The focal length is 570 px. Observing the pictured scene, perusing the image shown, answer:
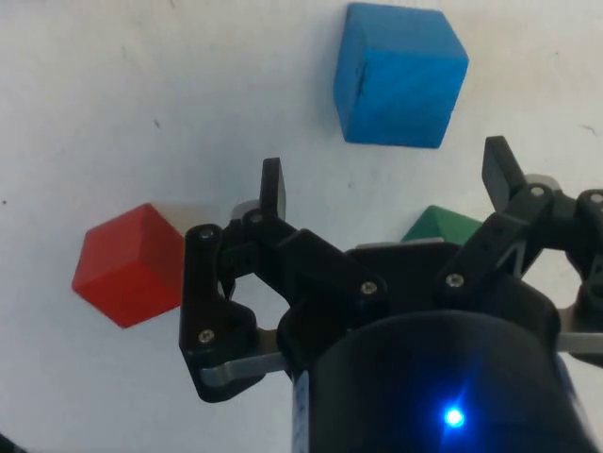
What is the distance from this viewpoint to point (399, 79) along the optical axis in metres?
0.257

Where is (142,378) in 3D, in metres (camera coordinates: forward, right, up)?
(0.502, -0.140, -0.123)

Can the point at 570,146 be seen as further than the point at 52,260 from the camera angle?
No

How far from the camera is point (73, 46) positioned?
11.33 inches

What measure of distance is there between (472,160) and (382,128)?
0.345 feet

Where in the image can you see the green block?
(444, 226)

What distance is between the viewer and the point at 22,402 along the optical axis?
0.515 m

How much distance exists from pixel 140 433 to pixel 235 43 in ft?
1.381

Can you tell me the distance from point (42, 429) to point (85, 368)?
119mm

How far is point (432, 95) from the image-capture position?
264 millimetres

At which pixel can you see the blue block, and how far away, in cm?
(400, 75), 25.5 cm

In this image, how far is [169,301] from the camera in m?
0.353

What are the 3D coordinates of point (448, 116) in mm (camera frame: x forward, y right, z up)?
(273, 69, 57)

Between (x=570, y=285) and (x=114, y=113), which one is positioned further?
(x=570, y=285)

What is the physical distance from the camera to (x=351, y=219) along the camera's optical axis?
385 mm

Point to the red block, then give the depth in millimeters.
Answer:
(130, 264), 328 millimeters

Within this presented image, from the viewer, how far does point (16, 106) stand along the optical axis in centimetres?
30.9

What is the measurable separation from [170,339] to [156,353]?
0.023 m

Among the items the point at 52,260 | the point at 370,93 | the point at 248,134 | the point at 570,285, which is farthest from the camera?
the point at 570,285

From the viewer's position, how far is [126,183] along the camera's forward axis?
0.350 meters
